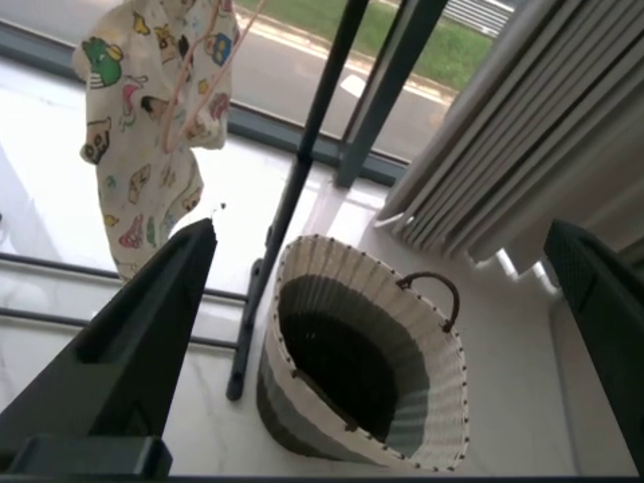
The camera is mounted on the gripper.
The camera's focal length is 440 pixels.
**Nearer to camera: the surface at 584,274, or the surface at 366,184?**
surface at 584,274

**Determine whether the surface at 537,203 is positioned at a distance of less than 80 cm from the camera. Return a boolean.**
false

**From the camera, how far is the surface at 358,393, in cm? Digits only.**
112

**Estimate the true distance between the surface at 358,393 and the surface at 584,274. [cm] Digits only.**
103

**So how far away from us is the surface at 474,354 in this picture, in cm? Digits only.**
135

**From where this photo was taken, how far away is the surface at 515,341, in cm? Digits only.**
143

**What distance separates the surface at 52,132 from the surface at 537,203, in cm? Digits only.**
140

